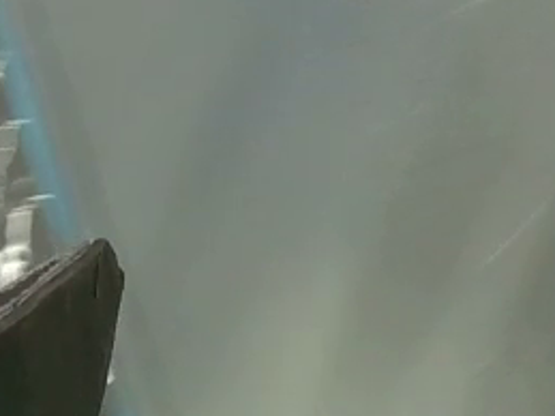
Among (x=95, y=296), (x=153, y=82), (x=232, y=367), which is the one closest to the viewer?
(x=95, y=296)

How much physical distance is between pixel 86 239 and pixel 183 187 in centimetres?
4.5

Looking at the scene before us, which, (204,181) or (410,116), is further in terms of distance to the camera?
(204,181)

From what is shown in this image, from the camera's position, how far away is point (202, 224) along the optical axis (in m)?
0.29

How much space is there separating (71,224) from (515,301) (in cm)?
16.6

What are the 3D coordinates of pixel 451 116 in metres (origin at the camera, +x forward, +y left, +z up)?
(0.252, -0.053, 0.028)

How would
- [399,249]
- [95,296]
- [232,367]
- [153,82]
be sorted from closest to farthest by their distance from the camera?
[95,296] < [399,249] < [232,367] < [153,82]

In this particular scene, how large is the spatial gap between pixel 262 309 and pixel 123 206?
68 millimetres

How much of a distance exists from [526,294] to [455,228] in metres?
0.03

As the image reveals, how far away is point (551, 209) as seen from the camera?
0.23 m

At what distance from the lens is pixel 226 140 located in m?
0.29

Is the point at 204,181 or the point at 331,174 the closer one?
the point at 331,174

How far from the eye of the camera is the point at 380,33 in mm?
267

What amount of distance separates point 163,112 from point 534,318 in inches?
5.83

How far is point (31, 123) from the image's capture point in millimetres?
334

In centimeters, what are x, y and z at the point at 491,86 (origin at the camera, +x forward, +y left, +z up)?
(24.7, -6.5, 3.6)

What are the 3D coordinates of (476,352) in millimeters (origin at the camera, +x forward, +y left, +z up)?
(241, -58, -42)

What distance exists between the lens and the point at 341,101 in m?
0.27

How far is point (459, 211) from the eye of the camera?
248mm

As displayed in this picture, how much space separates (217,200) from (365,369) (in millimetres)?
77

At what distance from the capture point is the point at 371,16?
269 millimetres

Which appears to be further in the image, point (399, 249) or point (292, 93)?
point (292, 93)

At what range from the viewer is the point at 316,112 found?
0.28 meters
